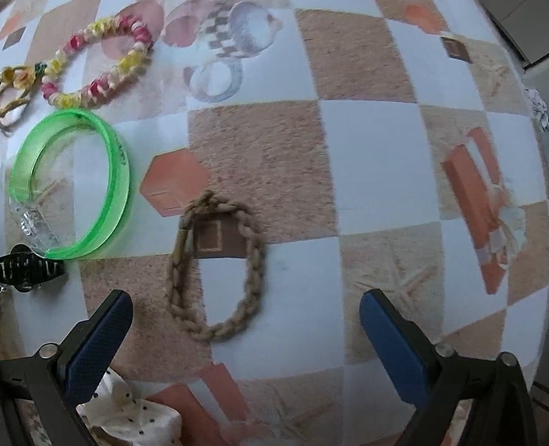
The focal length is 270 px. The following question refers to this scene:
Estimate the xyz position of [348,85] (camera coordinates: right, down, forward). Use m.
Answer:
(0.041, -0.071, 0.127)

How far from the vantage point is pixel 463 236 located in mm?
131

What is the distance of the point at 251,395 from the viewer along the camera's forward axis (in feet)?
0.384

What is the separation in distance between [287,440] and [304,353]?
0.197 feet

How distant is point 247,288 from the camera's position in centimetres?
11.6

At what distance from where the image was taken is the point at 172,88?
11.8 cm

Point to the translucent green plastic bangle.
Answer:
(76, 182)

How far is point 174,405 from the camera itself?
0.113 metres

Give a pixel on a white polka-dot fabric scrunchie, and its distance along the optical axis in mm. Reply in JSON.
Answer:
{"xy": [137, 427], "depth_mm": 91}

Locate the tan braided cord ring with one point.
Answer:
[219,267]

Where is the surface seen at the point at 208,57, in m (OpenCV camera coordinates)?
(-0.032, -0.086, 0.120)

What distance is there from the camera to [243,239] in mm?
119

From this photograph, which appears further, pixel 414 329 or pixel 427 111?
pixel 427 111

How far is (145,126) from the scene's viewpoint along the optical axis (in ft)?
0.380

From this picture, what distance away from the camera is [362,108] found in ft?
0.416

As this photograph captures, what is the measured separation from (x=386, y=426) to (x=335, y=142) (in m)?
0.169

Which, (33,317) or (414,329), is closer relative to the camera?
(414,329)

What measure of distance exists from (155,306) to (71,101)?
0.120 metres

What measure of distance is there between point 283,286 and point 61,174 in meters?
0.129
